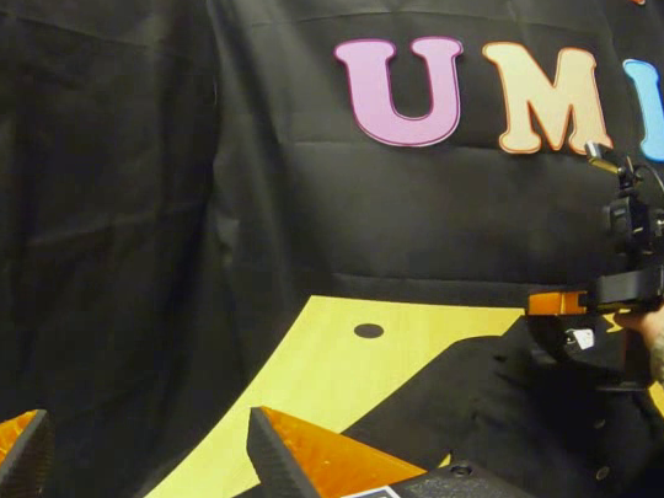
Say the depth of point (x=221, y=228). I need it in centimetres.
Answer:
Roughly 92.1 centimetres
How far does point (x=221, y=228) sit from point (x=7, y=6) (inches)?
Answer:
Roughly 28.4 inches
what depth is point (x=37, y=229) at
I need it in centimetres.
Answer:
Roughly 41.1 centimetres
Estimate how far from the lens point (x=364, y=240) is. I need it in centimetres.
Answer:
Roughly 96.4 centimetres
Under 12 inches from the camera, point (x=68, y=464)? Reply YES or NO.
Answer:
NO
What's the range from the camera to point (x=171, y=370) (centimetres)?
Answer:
Roughly 77.3 centimetres
